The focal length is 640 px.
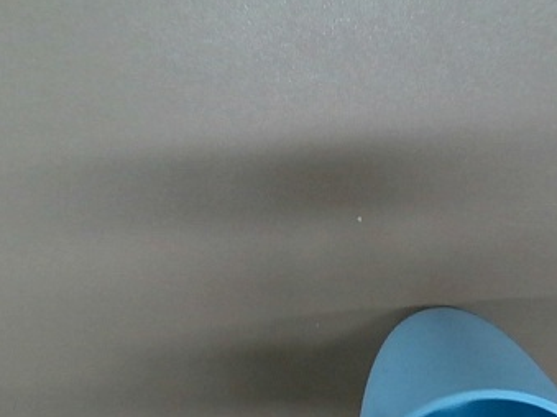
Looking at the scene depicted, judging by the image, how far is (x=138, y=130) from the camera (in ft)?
0.88

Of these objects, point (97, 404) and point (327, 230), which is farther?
point (97, 404)

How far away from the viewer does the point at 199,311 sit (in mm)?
283

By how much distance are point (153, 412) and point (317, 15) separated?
0.624ft

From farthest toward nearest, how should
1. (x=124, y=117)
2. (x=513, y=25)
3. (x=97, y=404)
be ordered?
1. (x=97, y=404)
2. (x=124, y=117)
3. (x=513, y=25)

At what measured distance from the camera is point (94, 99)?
266 millimetres

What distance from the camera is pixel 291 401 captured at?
28.9 cm

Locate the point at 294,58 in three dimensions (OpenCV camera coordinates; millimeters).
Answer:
(7, -57, 254)

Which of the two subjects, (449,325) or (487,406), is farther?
(487,406)

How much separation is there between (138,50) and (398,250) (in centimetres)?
13.0

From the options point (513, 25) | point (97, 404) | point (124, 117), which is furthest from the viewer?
point (97, 404)

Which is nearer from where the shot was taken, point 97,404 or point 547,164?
point 547,164

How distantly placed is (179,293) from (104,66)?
0.10 metres

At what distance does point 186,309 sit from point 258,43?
0.381 ft

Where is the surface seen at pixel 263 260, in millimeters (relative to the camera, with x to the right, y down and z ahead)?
(-6, 23, 275)

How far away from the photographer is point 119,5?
25.7 cm

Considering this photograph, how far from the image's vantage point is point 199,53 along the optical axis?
0.26 metres

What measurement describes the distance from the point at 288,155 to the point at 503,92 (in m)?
0.09

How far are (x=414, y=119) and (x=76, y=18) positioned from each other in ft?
0.44

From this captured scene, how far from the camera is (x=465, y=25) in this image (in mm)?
245

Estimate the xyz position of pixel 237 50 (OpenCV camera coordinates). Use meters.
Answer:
(-0.015, -0.060, 0.256)

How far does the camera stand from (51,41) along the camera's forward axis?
0.26 m

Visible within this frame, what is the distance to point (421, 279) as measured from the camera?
0.27m
